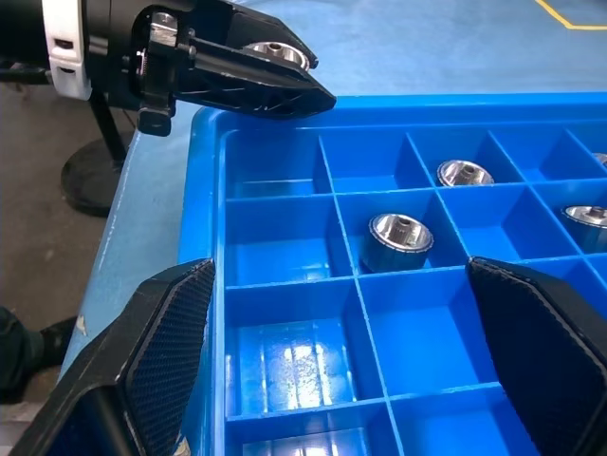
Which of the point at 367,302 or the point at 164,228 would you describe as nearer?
the point at 367,302

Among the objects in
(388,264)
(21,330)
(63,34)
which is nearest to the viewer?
(63,34)

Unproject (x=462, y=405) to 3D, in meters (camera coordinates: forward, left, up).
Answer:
(0.151, -0.067, -0.073)

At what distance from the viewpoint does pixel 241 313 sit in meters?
0.173

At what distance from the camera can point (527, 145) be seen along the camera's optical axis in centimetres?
25.5

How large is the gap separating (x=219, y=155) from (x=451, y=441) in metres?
0.171

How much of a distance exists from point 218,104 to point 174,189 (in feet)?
0.376

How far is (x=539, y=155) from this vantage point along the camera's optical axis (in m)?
0.261

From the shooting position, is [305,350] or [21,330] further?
[21,330]

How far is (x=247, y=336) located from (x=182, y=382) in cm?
10.5

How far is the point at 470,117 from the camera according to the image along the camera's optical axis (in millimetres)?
234

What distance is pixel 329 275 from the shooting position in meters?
0.206

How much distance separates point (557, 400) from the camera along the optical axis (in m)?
0.067

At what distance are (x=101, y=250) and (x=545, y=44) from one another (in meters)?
0.544

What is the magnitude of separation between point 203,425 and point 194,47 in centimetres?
13.4

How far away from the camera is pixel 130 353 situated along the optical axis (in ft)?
0.202

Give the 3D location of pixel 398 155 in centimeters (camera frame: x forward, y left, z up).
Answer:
(24.3, -6.6, 4.7)

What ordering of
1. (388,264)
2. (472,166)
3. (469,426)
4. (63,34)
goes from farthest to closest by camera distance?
(472,166) > (388,264) > (469,426) > (63,34)

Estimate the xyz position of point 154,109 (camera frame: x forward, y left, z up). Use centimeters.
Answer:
(15.3, 5.9, 4.8)

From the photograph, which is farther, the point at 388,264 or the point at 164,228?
the point at 164,228

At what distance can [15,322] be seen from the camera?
0.794 meters

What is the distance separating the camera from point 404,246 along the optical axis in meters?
0.190

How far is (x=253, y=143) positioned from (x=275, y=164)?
21mm
